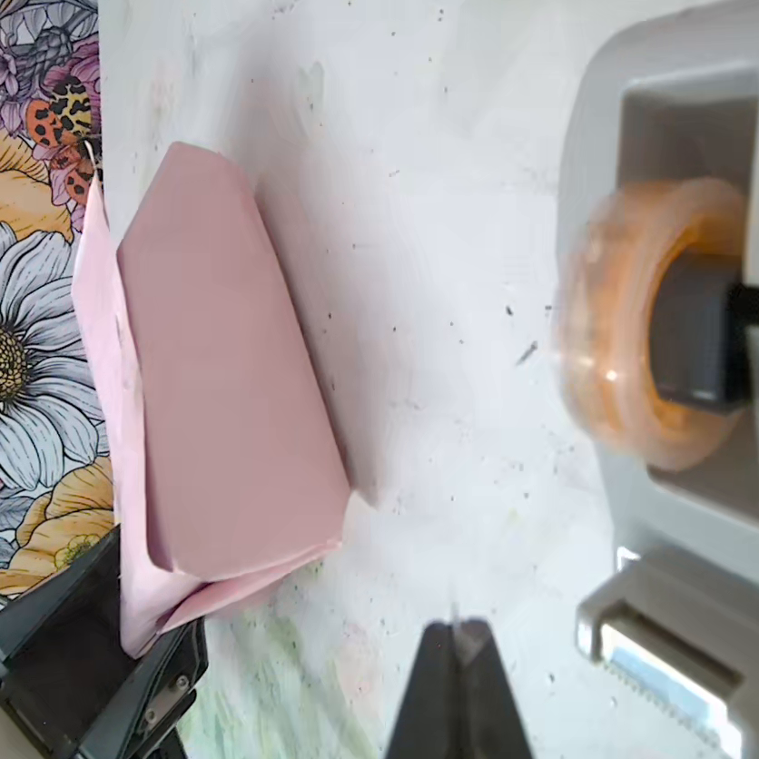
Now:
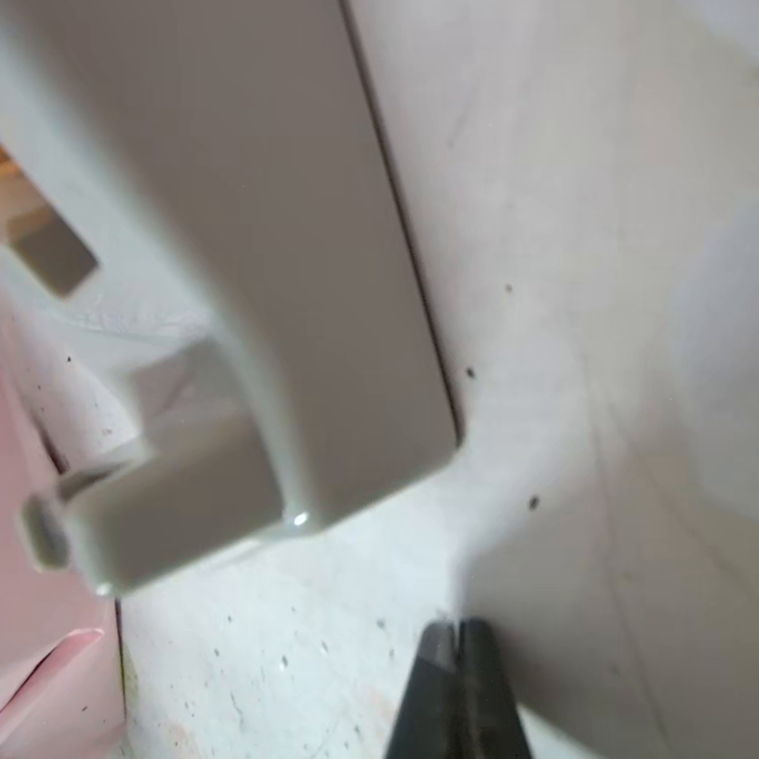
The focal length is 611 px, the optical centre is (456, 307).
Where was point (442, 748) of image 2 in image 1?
on the gripper
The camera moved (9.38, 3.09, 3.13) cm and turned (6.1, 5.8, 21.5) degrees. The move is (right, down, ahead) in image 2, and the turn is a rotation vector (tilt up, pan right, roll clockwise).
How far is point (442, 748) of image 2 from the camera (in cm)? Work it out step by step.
In image 1: it moves with the camera, so can't triangulate
Depth by eye ≈ 6.8 cm
